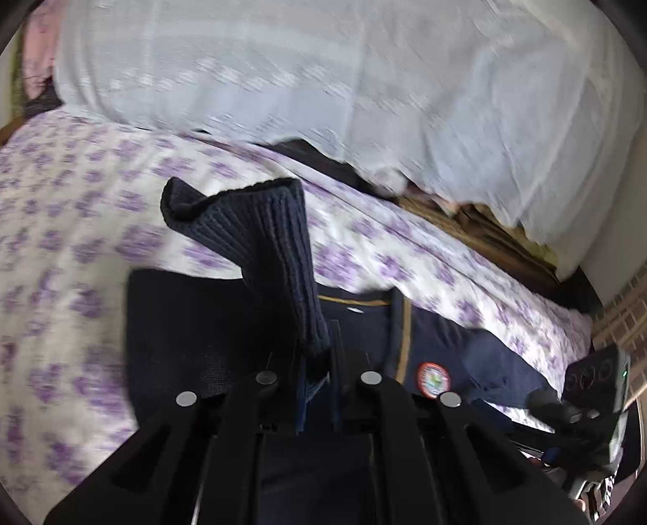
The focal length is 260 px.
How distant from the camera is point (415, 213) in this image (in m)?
0.550

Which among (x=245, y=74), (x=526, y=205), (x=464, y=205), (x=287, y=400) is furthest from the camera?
(x=464, y=205)

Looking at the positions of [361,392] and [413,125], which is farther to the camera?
[413,125]

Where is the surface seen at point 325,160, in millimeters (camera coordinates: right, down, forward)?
(5, -226, 534)

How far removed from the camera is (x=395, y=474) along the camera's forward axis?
39 mm

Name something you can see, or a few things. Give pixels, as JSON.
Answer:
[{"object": "floral bedspread", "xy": [71, 242]}]

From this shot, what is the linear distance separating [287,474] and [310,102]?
0.591 m

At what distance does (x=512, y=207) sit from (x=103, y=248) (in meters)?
0.764

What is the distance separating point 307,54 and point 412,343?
1.784 feet

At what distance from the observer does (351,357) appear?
8.9 cm

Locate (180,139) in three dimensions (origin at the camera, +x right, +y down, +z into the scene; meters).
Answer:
(-0.296, -0.257, 0.425)

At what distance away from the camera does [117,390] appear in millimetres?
147

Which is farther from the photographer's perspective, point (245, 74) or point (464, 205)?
point (464, 205)

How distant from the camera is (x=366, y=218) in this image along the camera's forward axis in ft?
1.397

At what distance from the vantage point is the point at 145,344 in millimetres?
184

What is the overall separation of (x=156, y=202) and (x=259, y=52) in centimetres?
36.3

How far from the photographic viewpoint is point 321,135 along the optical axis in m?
0.503

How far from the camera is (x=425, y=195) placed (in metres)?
0.547
